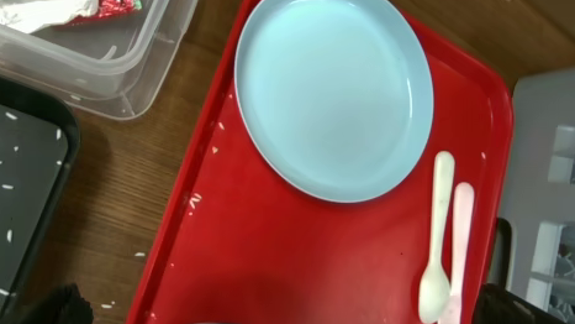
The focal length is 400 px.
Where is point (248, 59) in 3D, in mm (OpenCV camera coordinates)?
(-30, -78, 309)

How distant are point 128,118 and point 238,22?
0.108m

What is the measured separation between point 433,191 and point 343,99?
125mm

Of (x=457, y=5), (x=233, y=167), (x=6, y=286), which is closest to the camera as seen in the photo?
(x=6, y=286)

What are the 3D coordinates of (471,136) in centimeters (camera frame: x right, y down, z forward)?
(18.7, -2.6, 40.7)

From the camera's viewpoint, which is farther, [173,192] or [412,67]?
[412,67]

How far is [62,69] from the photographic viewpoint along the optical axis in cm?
25.3

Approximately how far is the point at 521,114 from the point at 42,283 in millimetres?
452

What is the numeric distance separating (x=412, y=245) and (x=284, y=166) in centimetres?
14.6

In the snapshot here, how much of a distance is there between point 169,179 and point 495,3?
1.317ft

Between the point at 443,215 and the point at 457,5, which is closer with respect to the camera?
the point at 443,215

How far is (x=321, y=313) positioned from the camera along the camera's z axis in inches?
12.63

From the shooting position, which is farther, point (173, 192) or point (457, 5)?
point (457, 5)

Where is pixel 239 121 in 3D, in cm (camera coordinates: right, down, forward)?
(-3.6, -3.0, 30.6)

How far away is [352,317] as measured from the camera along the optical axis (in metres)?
0.332

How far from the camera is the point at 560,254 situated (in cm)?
35.1

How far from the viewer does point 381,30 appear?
36.1 centimetres

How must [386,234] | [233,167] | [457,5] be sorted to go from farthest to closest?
1. [457,5]
2. [386,234]
3. [233,167]

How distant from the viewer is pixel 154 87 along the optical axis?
0.284m

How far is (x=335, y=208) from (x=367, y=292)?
0.077 m

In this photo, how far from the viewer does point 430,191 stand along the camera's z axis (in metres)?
0.378

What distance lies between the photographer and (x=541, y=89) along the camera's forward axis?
1.352 ft

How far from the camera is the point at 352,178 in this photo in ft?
1.110
